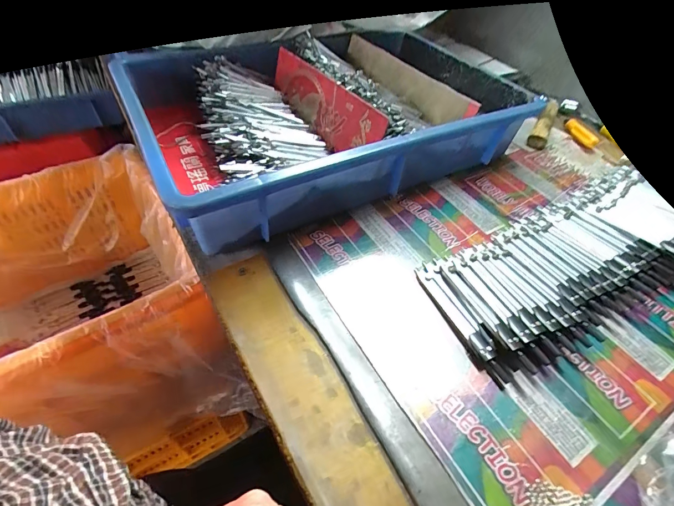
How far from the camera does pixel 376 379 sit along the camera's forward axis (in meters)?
0.25

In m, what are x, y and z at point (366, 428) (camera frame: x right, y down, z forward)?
(0.020, 0.117, 0.230)

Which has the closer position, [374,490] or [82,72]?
[374,490]

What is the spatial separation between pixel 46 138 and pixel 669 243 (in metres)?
0.97

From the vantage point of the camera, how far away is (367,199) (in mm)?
365

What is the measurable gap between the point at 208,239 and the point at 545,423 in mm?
293

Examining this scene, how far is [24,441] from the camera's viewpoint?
0.758ft

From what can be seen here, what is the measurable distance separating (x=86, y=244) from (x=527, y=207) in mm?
730

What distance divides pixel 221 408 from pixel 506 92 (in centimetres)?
63.6

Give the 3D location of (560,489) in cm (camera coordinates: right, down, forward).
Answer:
(13.8, 14.6, 21.4)

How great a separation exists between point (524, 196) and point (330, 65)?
0.28 metres

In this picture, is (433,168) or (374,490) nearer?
(374,490)

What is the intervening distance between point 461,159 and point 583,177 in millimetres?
168

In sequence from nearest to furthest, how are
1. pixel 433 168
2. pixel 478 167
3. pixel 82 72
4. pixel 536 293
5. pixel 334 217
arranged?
pixel 536 293 → pixel 334 217 → pixel 433 168 → pixel 478 167 → pixel 82 72

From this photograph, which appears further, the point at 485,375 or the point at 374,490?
the point at 485,375

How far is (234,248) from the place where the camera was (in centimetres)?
31.9

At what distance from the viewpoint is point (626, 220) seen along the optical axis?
0.36 metres

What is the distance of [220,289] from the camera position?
0.29 meters

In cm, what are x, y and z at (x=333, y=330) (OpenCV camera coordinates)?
(-0.2, 6.1, 27.2)

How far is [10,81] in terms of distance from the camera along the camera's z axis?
67.4 cm

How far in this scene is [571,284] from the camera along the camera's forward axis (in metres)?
0.30

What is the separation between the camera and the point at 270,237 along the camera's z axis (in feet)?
1.06

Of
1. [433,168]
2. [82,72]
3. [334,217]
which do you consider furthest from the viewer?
[82,72]
